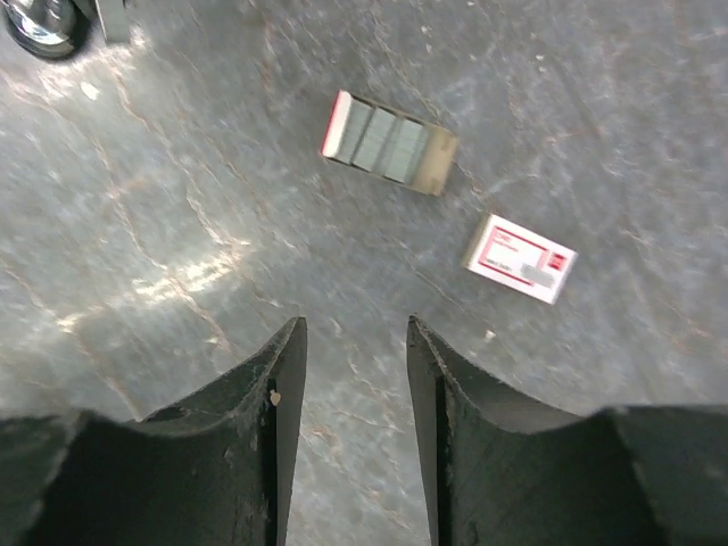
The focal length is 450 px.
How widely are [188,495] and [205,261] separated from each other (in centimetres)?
23.0

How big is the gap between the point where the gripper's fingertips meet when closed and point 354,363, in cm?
15.7

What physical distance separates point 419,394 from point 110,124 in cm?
23.0

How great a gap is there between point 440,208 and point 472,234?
29mm

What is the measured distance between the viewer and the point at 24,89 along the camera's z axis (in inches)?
9.31

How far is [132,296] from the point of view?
0.267m

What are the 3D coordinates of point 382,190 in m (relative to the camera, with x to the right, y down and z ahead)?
(0.013, -0.052, 0.280)

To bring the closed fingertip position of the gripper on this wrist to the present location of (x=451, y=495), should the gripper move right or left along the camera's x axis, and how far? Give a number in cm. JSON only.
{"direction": "right", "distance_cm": 2.0}

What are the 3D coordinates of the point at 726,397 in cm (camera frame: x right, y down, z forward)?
(30.0, 10.2, 36.2)

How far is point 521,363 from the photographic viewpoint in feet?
1.058

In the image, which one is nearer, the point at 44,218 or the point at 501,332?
the point at 44,218

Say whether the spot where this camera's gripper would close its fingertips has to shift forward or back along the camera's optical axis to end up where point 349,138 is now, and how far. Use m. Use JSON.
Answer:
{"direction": "forward", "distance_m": 0.111}

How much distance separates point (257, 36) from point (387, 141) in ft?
0.308

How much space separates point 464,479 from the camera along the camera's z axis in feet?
0.244

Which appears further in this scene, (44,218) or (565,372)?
(565,372)

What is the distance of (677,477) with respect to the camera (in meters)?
0.032

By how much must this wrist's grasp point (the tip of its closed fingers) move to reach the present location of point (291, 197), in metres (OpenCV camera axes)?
(-0.041, -0.065, 0.122)

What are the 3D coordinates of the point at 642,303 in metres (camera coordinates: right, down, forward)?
(0.210, 0.022, 0.330)

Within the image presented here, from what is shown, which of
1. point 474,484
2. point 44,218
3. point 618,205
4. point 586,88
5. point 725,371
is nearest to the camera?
point 474,484

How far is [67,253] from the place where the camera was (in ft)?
0.840

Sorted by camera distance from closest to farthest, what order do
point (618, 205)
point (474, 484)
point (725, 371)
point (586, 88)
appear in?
1. point (474, 484)
2. point (586, 88)
3. point (618, 205)
4. point (725, 371)

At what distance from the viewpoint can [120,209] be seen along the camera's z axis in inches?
10.09

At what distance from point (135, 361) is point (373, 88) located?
0.222 m

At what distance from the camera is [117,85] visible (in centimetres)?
24.3

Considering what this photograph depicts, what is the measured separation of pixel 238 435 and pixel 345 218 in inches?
8.62

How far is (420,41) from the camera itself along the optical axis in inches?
10.47

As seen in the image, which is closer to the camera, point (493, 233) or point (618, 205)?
point (493, 233)
